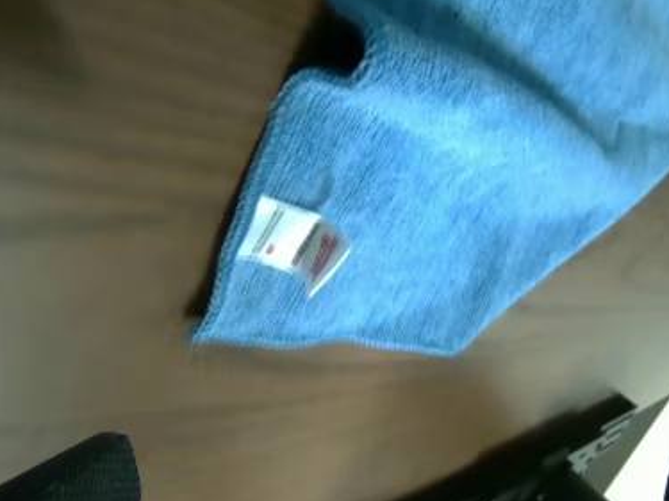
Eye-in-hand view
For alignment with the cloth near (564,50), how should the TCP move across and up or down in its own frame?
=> right: 66 millimetres and up: 46 millimetres
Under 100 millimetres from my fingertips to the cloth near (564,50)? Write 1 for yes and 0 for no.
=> 0
